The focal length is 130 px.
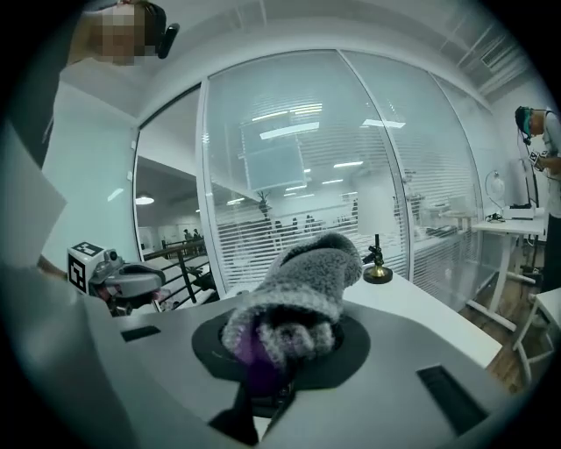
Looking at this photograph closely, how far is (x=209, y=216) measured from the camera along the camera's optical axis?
68.8cm

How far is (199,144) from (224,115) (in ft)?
0.801

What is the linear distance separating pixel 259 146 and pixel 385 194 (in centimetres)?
63.5

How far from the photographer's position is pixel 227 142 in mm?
665

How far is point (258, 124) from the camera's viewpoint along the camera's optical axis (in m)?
0.638

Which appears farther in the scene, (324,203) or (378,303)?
(324,203)

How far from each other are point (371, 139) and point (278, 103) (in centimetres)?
56.2

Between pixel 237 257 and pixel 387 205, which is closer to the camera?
pixel 387 205

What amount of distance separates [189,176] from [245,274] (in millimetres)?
2228

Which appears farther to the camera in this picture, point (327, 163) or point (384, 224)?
point (327, 163)

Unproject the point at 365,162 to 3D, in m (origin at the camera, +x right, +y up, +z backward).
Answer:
(0.428, 0.322, -0.580)

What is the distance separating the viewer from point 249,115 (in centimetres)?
63.9

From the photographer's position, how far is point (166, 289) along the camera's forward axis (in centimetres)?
163.3

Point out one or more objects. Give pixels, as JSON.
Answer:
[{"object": "fuzzy cloth", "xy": [298, 287]}]

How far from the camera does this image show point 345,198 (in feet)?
2.002

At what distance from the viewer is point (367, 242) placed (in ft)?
1.993

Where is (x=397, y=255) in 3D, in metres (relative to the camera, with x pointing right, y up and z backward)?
(0.638, -0.169, -0.591)

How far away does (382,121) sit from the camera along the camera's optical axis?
531 mm
